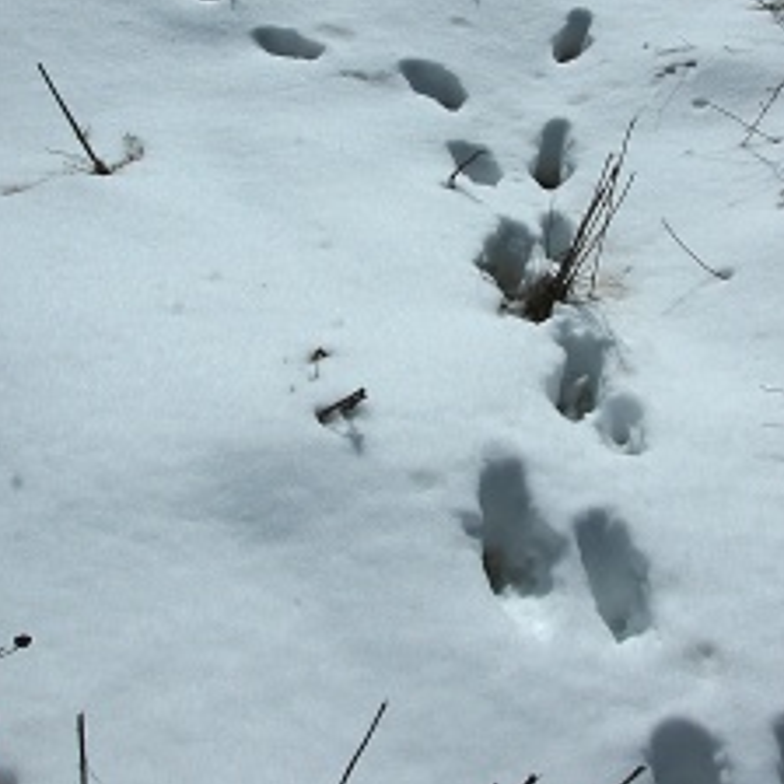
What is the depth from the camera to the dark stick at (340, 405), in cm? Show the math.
Opposite edges: (315, 418), (367, 394)
Actual size parallel to the image plane: about 9.6 cm
Apparent size = sqrt((367 - 315)^2 + (418 - 394)^2) = 57 px
Focal length: about 1020 px
Distance from the camera = focal length * actual size / apparent size = 1020 * 9.6 / 57 = 171.8 cm
